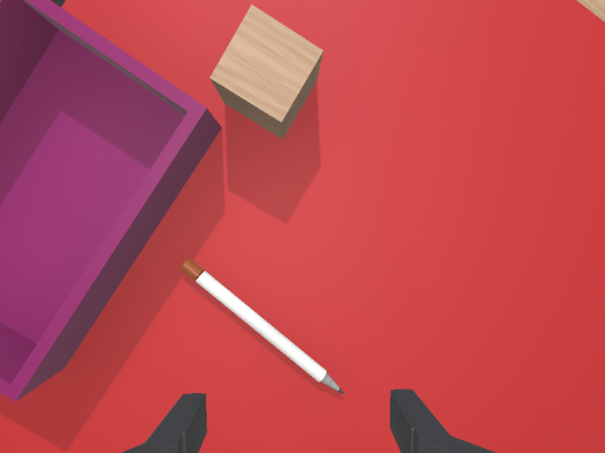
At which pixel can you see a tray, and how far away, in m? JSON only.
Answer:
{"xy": [28, 189], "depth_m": 0.179}

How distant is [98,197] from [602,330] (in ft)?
0.93

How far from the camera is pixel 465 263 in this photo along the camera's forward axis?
0.19 metres

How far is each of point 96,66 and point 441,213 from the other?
0.19 meters

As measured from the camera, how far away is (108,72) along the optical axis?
0.586ft

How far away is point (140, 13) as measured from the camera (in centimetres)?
18.1

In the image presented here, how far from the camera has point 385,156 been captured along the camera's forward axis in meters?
0.19

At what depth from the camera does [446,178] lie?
7.48 inches

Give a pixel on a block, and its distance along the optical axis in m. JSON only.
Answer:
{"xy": [267, 72], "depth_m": 0.151}

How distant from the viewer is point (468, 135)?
0.19m

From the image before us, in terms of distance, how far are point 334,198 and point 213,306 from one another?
8.7cm

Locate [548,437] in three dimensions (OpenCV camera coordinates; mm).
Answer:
(142, 122, 197)

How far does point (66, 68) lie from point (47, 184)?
0.06 m

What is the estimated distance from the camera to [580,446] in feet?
0.65

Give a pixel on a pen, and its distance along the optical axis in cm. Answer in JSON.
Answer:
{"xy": [257, 323], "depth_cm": 18.2}

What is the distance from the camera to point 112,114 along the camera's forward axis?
179 mm

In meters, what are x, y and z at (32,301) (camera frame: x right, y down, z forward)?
(-0.138, 0.039, 0.181)
